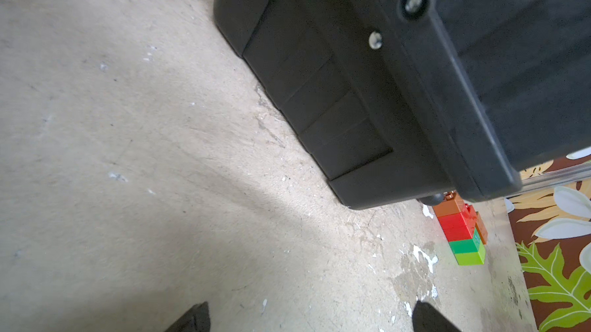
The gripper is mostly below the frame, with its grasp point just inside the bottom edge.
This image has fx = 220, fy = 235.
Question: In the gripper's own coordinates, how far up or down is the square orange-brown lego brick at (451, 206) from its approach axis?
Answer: down: 6.7cm

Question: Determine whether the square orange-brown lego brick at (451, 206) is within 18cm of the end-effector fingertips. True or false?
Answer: false

